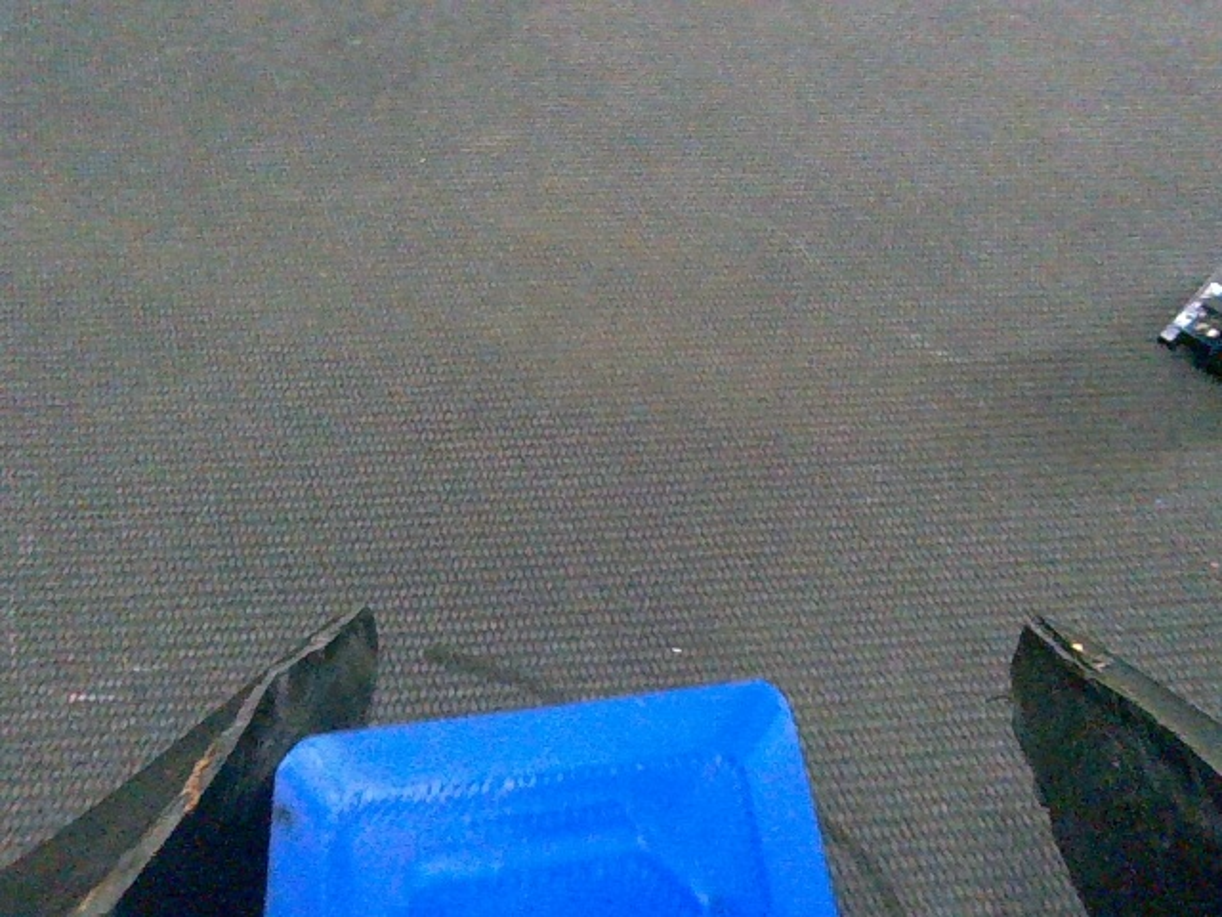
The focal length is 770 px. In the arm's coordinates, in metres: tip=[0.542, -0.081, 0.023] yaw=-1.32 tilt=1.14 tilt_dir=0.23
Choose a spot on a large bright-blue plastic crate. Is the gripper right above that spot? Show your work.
Large bright-blue plastic crate: pixel (655, 803)
Going straight down, the gripper lands at: (678, 738)
Offset right in the picture: about -0.007 m
Offset up in the picture: about -0.024 m
Picture right, in the arm's axes = (cos(yaw), sin(yaw)) = (cos(-1.32), sin(-1.32)) = (0.248, -0.969)
Picture up, in the arm's axes = (-sin(yaw), cos(yaw)) = (0.969, 0.248)
Move = offset right * picture right + offset up * picture up = -0.007 * (0.248, -0.969) + (-0.024) * (0.969, 0.248) = (-0.025, 0.001) m
Goal = tip + move = (0.542, -0.081) + (-0.025, 0.001) = (0.517, -0.080) m
Length of the move = sqrt((-0.025)^2 + 0.001^2) = 0.025 m
Lined up (within 0.02 m)? 0.025 >= 0.02, so no
